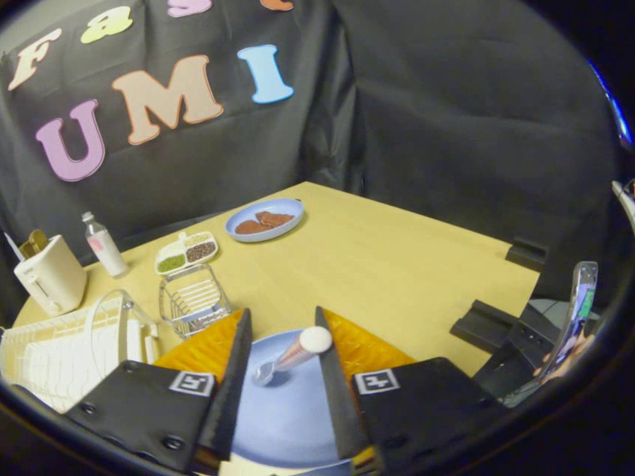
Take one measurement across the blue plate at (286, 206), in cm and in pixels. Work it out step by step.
Real size ≈ 21.3 cm
Opposite edges: (225, 230), (303, 211)
Size in pixels = √((303 − 225)² + (230 − 211)²) = 80 px
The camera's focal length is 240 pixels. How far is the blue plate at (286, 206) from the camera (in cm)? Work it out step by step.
Depth = focal length × real size / size in pixels = 240 × 21.3 / 80 = 63.9 cm
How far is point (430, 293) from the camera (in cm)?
28.5
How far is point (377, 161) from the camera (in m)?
1.090
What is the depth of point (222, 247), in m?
0.567
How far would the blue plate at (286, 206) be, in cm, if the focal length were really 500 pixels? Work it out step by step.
Depth = focal length × real size / size in pixels = 500 × 21.3 / 80 = 133.1 cm
